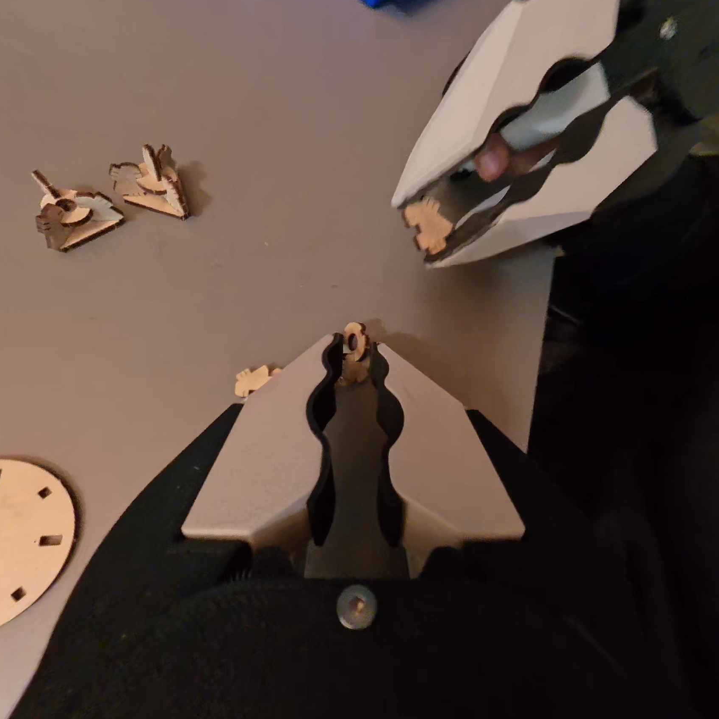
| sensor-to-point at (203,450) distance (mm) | 81 |
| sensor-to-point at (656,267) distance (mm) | 228 |
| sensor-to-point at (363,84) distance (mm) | 244 |
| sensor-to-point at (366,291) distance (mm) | 185 |
